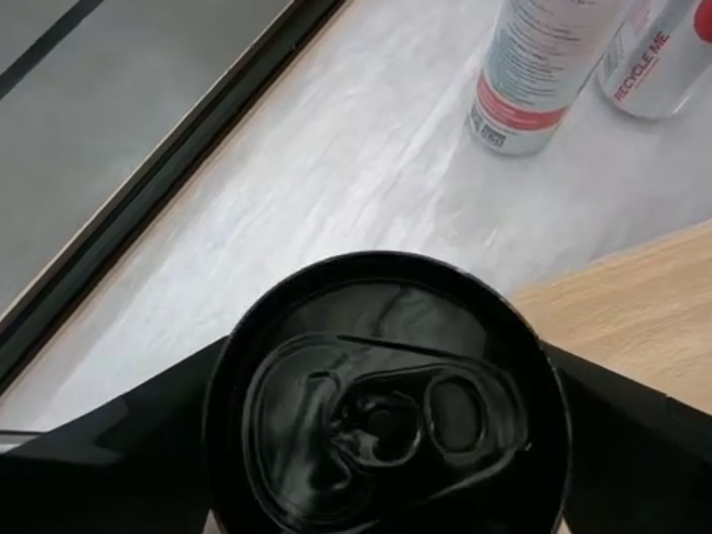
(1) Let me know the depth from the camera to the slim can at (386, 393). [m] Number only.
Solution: 0.070
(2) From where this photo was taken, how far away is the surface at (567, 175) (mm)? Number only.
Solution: 312
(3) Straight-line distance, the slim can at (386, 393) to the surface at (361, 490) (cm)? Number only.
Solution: 1.3
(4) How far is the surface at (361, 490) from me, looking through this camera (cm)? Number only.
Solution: 6.5
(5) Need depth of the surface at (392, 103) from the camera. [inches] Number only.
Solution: 13.1
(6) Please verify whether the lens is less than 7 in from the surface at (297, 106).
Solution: No
